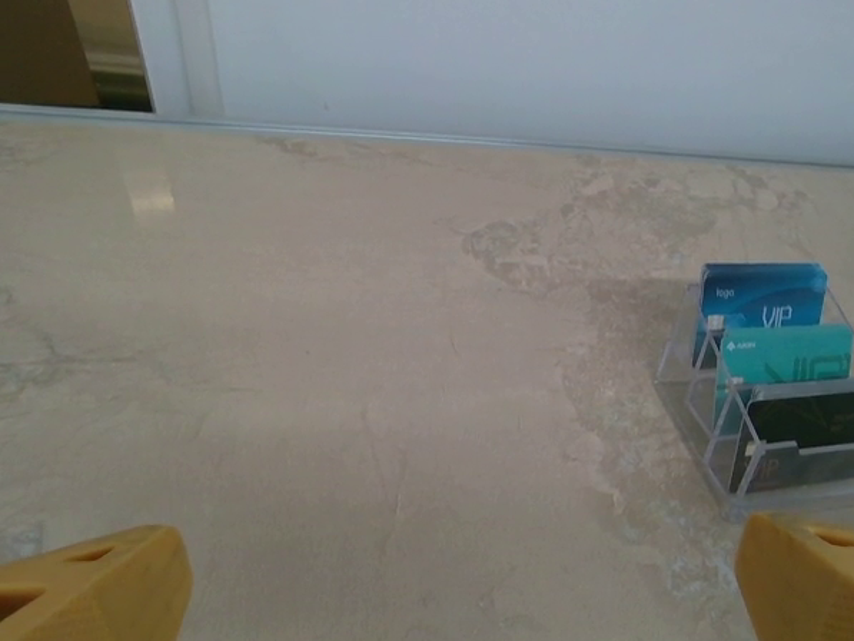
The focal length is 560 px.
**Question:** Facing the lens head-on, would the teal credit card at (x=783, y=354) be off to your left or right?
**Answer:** left

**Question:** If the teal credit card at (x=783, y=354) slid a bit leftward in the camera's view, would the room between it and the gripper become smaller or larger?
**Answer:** smaller

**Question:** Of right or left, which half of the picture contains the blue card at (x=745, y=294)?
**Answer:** right

